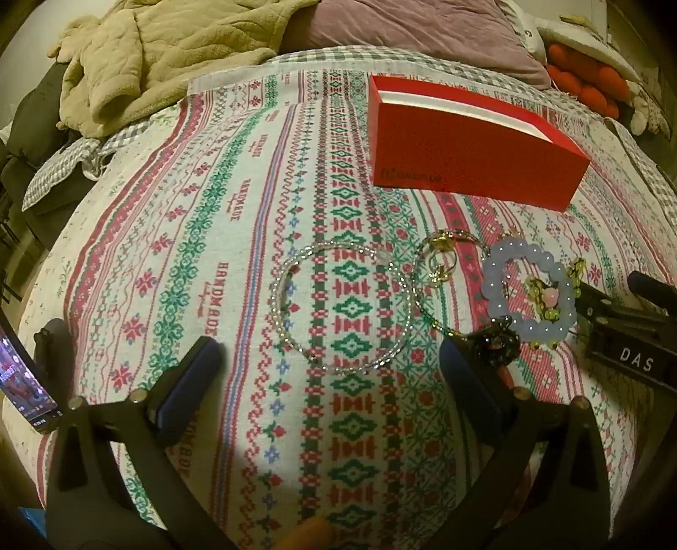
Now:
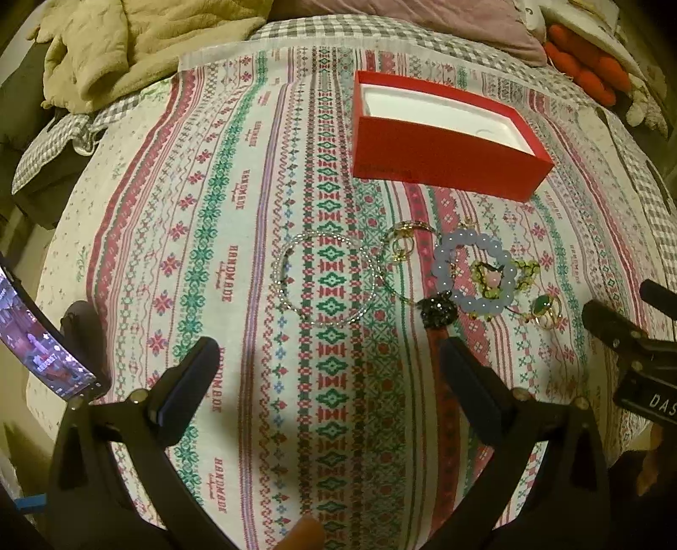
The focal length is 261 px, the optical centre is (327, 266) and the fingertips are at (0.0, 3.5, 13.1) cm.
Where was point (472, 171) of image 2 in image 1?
[508, 175]
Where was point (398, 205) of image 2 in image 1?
[431, 215]
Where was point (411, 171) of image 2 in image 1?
[440, 177]
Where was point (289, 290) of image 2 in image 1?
[292, 321]
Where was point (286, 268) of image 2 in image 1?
[290, 292]
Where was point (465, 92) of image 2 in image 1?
[486, 98]
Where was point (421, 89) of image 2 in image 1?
[441, 96]
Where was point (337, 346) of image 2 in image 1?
[361, 399]
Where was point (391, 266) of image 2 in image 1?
[429, 289]
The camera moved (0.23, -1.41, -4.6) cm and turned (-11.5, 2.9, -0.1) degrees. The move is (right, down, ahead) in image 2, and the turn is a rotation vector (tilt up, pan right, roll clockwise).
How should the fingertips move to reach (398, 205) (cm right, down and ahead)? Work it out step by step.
In image 1: (431, 215)
Lens distortion: small
Without the rotation = (431, 215) rotated by (11.5, -2.9, 0.1) degrees = (422, 159)
Disparity in y = 159 - 205 = -46 px
Pixels from centre = 159 - 266 = -107 px
Depth = (focal length × move down - pixels from centre × move ahead) / disparity = (261 × (-1.41) - (-107) × (-4.6)) / (-46) = (-368.01 - 492.2) / (-46) = -860.21 / (-46) = 18.7 cm
Right of the camera ≈ 5.3 cm
Down from the camera ≈ -4.6 cm
From the fingertips = (right, down, depth) - fingertips = (5.3, -4.6, 18.7) - (0.0, 3.5, 13.1) = (5.3, -8.1, 5.6) cm
Would the fingertips close on that exact spot? no
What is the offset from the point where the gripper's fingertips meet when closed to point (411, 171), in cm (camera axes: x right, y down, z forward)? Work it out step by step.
In image 1: (440, 177)
Lens distortion: large, but it mostly cancels out here
Without the rotation = (440, 177) rotated by (11.5, -2.9, 0.1) degrees = (435, 116)
Disparity in y = 116 - 171 = -55 px
Pixels from centre = 116 - 266 = -150 px
Depth = (focal length × move down - pixels from centre × move ahead) / disparity = (261 × (-1.41) - (-150) × (-4.6)) / (-55) = (-368.01 - 690) / (-55) = -1058.01 / (-55) = 19.2 cm
Right of the camera ≈ 6.7 cm
Down from the camera ≈ -7.7 cm
From the fingertips = (right, down, depth) - fingertips = (6.7, -7.7, 19.2) - (0.0, 3.5, 13.1) = (6.7, -11.2, 6.1) cm
Would the fingertips close on that exact spot? no
